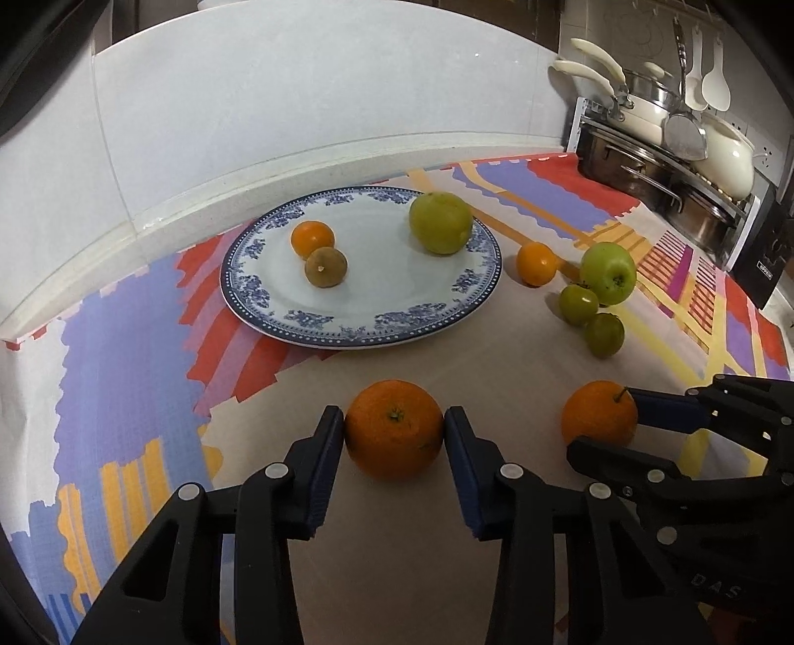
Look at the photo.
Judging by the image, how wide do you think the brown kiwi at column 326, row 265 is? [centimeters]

about 2.9cm

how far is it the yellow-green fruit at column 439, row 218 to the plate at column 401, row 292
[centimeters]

about 6.2cm

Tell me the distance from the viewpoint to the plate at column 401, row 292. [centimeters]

about 20.2cm

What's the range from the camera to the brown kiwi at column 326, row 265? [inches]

about 7.6in

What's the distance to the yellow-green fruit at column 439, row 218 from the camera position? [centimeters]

about 20.5cm

